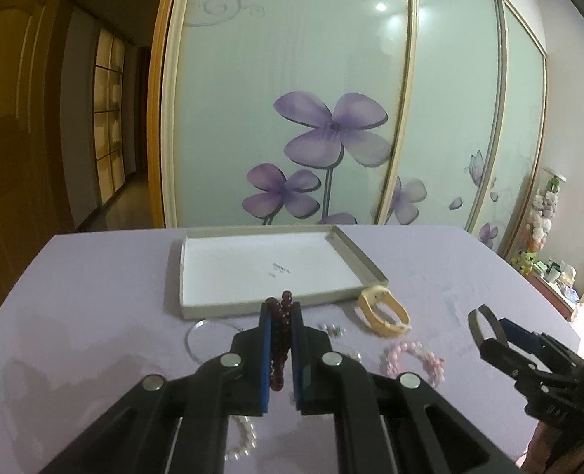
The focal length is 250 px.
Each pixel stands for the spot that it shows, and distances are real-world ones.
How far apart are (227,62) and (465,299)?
2.772 ft

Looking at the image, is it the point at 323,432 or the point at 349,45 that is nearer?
the point at 323,432

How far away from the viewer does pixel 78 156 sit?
4.872 ft

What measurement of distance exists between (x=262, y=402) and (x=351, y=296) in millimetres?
306

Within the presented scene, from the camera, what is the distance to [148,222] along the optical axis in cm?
212.3

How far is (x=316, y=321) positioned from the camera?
312 millimetres

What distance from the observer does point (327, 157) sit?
85.1cm

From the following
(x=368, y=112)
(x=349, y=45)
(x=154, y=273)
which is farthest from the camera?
(x=368, y=112)

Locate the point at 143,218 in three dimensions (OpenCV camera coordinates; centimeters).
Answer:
(-145.7, -19.6, 219.4)

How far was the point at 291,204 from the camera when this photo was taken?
0.903 m

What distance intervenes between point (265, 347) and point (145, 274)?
0.337m

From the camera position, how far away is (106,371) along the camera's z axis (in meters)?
0.188

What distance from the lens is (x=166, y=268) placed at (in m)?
0.365

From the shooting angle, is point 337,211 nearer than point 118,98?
Yes

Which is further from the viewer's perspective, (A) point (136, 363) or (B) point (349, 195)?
(B) point (349, 195)

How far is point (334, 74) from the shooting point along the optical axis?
2.317ft

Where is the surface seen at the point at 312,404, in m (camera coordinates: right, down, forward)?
(0.007, 0.051, 0.065)

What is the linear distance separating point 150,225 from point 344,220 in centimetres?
185.8

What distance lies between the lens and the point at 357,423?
5.0cm

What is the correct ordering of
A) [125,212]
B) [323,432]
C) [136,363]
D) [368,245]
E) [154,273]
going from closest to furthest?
[323,432] → [136,363] → [154,273] → [368,245] → [125,212]

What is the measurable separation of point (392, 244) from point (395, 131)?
568 millimetres

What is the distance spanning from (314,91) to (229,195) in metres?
0.446

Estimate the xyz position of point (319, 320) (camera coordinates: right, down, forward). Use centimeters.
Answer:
(3.7, 10.8, 31.4)
